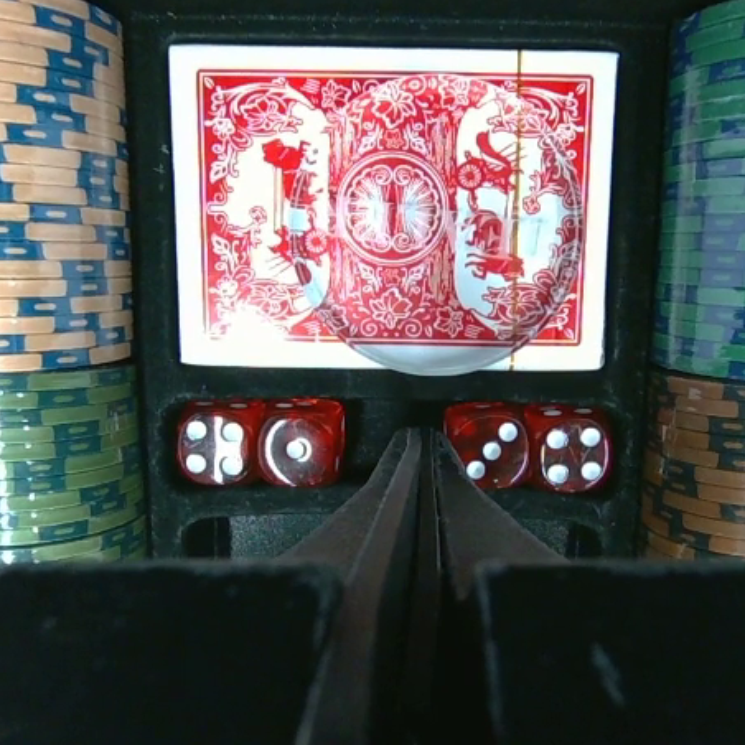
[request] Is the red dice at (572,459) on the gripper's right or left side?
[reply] Right.
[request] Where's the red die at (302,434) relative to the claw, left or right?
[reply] Left.
